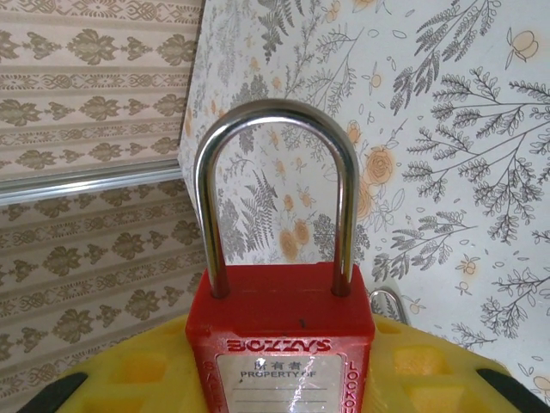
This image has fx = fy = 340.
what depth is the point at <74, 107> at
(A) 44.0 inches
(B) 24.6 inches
B

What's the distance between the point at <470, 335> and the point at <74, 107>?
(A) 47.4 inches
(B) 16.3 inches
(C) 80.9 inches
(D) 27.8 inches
D

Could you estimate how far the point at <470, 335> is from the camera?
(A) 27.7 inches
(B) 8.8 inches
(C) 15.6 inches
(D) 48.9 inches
B

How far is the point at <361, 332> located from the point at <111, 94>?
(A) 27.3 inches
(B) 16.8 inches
A

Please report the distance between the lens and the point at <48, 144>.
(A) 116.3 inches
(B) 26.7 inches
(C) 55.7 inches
B

